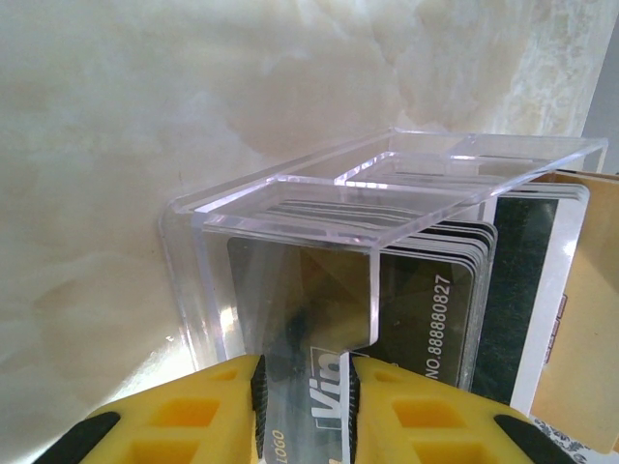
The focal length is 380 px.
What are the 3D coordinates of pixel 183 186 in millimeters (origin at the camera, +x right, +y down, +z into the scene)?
(-27, -11, 87)

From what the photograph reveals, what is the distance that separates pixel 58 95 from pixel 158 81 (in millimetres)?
19

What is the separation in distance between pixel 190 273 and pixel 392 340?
5.1cm

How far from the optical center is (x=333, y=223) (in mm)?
84

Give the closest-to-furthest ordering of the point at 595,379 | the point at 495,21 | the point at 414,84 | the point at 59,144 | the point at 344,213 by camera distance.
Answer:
the point at 59,144
the point at 344,213
the point at 595,379
the point at 414,84
the point at 495,21

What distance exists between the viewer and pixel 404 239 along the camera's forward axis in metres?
0.08

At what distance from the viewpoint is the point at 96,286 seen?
0.08m

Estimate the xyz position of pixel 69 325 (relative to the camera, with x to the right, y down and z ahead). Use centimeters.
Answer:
(-4.8, 1.8, 7.7)

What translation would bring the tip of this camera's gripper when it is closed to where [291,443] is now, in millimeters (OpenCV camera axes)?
(-4, 26, 15)

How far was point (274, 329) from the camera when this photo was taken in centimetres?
9.4

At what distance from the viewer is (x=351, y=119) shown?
0.12 meters

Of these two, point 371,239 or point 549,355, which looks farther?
point 549,355

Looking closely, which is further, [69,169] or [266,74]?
[266,74]

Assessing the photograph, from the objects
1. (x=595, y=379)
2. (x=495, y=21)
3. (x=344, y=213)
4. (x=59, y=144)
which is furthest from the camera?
(x=495, y=21)

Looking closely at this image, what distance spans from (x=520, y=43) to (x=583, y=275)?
173 millimetres

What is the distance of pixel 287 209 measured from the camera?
9.5cm

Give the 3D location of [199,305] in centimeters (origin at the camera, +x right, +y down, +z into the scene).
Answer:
(-2.7, 1.8, 9.9)

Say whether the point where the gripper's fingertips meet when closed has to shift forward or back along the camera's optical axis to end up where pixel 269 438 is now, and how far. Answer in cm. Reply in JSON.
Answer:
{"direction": "forward", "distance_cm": 2.1}

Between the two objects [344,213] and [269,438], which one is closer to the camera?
[344,213]

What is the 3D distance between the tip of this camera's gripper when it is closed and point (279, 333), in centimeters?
1.2

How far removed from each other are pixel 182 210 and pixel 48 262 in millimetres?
28

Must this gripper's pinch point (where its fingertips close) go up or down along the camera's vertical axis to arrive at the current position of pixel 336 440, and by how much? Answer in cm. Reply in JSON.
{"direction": "down", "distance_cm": 2.0}

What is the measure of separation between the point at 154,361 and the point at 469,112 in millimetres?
180

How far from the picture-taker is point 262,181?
0.10 meters

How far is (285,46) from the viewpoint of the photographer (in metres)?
0.10

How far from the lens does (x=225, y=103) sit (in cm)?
8.9
